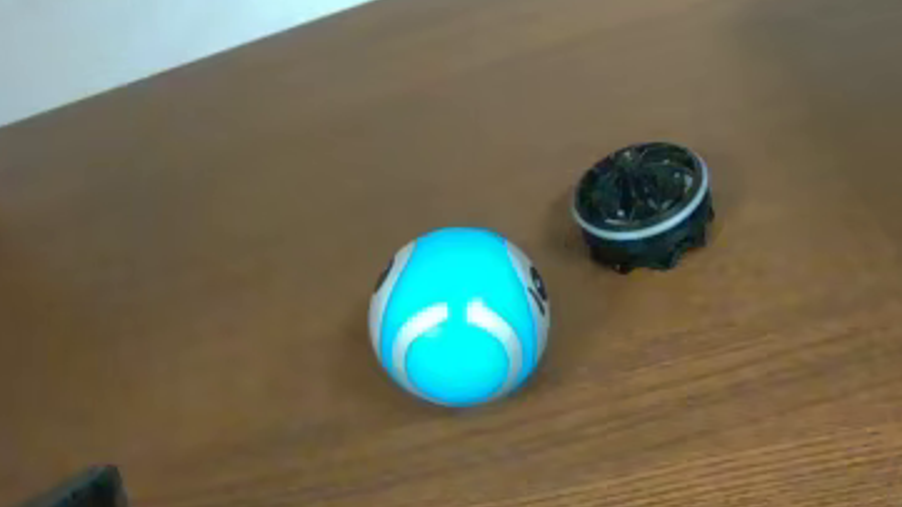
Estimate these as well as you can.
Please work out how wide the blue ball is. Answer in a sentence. Side to side, the width of the blue ball is about 5.7 cm.
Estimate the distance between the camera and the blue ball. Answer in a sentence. The blue ball is at a depth of 25.0 cm.
